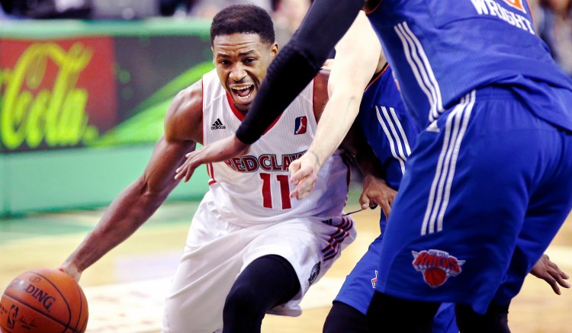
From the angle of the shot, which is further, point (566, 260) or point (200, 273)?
point (566, 260)

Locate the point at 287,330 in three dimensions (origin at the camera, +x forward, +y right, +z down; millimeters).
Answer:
(10281, 10, 901)

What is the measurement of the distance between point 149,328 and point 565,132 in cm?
539

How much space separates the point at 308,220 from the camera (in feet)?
26.2

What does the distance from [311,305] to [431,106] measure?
6139mm

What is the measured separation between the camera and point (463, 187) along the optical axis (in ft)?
16.6

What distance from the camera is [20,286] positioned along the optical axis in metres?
7.92

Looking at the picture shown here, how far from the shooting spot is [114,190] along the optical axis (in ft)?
60.6

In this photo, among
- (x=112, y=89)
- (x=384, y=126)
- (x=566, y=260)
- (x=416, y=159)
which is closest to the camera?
(x=416, y=159)

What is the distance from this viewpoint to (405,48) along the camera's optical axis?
5324mm

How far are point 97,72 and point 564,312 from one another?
8.08 m

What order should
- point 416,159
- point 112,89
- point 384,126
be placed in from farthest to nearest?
point 112,89 → point 384,126 → point 416,159

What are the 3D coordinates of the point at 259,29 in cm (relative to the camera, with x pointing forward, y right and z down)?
(775, -11, -57)

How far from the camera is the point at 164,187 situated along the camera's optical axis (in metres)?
8.36

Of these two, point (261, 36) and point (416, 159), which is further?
point (261, 36)

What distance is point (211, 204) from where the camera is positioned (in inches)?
345

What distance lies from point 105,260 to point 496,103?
902cm

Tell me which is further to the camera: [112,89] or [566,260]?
[112,89]

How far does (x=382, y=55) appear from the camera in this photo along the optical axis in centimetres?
755

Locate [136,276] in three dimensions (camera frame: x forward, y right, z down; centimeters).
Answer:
(1288, -103, 76)

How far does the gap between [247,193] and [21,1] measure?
1125 centimetres

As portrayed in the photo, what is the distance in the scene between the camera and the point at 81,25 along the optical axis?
1791 centimetres

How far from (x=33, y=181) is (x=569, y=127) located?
12683 mm
